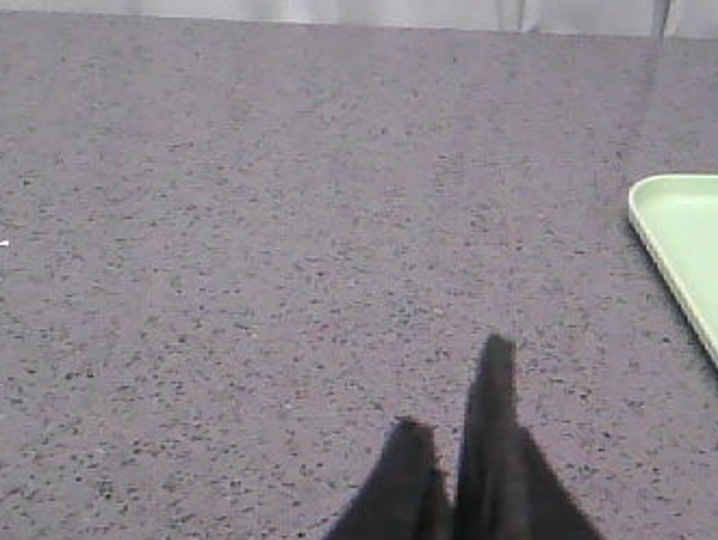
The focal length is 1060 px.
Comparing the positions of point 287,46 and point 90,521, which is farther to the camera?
point 287,46

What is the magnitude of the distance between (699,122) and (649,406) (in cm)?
29.0

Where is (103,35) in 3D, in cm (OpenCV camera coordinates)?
(-15.8, -14.6, 68.7)

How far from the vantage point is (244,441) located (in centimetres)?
38.4

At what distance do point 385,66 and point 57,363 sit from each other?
0.337 meters

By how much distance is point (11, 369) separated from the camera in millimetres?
412

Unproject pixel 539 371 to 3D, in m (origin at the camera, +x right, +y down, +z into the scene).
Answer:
(0.072, 0.041, 0.423)

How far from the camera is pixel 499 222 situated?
20.59 inches

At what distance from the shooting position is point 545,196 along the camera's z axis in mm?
547

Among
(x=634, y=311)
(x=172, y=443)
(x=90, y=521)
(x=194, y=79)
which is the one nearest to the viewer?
(x=90, y=521)

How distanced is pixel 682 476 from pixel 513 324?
0.337 feet

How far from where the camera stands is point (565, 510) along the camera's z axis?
0.097 m

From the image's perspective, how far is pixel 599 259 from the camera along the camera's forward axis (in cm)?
49.8

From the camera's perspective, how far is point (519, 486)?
0.100m

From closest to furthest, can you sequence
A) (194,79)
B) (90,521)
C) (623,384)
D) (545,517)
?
(545,517) → (90,521) → (623,384) → (194,79)

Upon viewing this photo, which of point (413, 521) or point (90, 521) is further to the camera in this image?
point (90, 521)

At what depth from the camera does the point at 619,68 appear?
0.705m

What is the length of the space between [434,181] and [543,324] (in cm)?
13.2

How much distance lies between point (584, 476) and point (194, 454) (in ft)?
0.451

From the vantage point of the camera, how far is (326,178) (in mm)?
549

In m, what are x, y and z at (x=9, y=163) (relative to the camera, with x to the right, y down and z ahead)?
(-0.169, -0.052, 0.542)

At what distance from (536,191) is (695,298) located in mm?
114

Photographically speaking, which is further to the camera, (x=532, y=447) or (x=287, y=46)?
(x=287, y=46)
